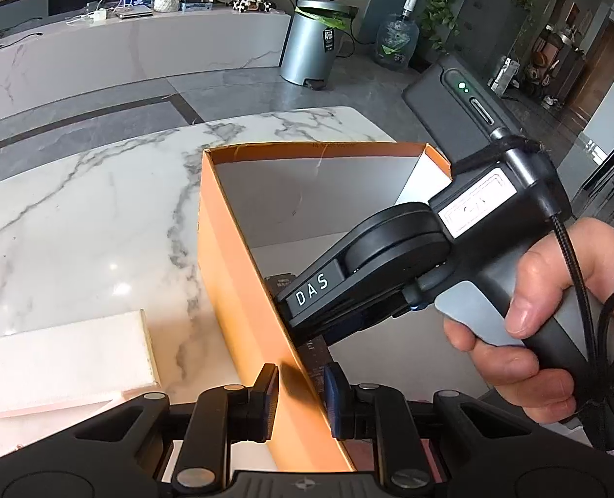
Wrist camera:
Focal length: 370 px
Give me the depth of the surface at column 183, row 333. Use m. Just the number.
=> 0.27
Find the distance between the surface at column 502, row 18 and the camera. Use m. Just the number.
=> 2.35
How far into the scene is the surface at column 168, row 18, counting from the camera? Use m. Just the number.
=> 1.25
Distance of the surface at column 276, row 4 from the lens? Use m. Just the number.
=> 1.63
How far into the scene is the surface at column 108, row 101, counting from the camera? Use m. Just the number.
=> 1.23
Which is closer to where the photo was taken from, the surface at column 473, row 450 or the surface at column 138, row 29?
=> surface at column 473, row 450
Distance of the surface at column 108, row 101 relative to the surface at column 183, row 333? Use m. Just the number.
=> 1.37
